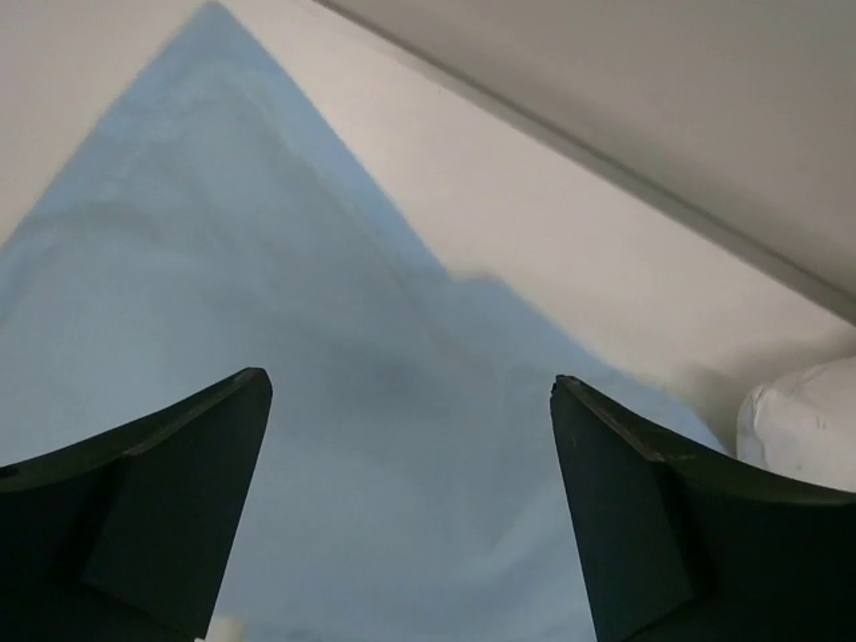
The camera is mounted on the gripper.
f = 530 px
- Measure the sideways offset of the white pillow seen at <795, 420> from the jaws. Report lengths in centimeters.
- Right 26.9 centimeters.
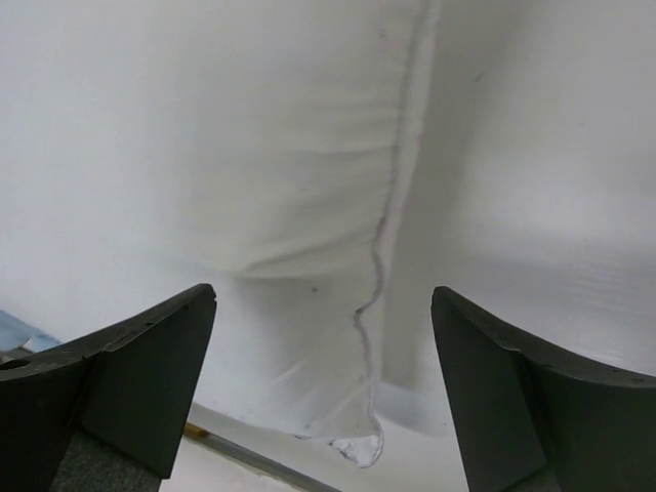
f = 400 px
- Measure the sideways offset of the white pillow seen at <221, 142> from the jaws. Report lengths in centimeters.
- Left 8.9 centimeters.
